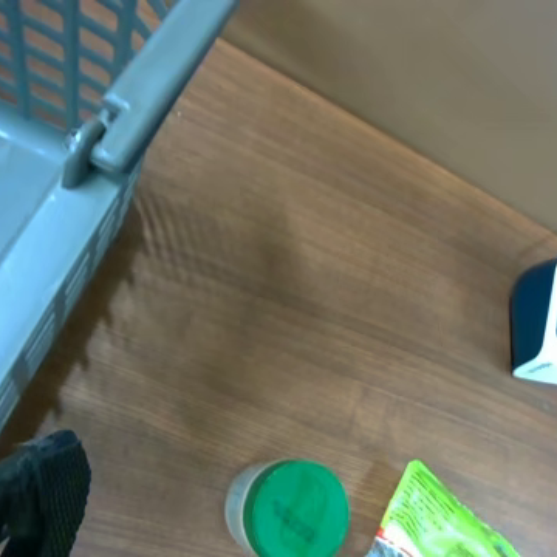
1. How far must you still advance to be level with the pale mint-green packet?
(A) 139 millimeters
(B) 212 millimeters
B
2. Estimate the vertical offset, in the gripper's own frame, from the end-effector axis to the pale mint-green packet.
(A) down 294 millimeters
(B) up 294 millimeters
A
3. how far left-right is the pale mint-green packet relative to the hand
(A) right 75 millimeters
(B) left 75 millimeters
A
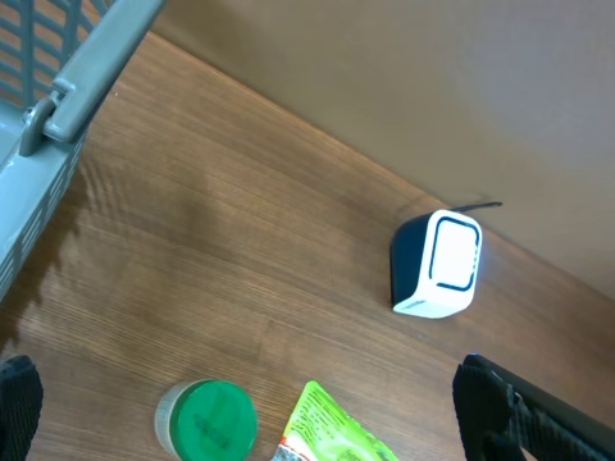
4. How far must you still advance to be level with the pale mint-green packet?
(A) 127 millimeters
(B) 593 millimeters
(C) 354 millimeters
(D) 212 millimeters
D
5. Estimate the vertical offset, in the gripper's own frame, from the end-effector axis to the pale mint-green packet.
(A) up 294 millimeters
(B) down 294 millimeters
B
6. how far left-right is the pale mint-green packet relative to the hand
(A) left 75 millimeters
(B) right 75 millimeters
B
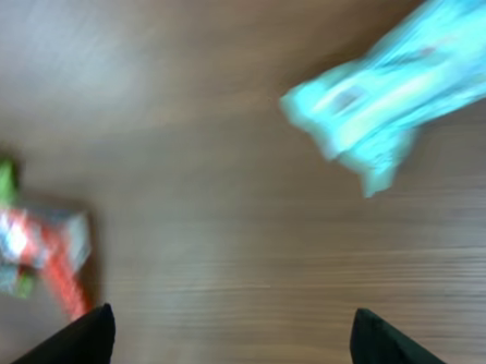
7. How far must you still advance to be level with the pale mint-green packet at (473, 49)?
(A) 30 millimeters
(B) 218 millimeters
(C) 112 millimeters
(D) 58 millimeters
C
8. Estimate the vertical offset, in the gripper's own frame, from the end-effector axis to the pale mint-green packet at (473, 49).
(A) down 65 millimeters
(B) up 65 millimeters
B
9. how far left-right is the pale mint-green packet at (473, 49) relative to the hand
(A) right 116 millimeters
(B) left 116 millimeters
A
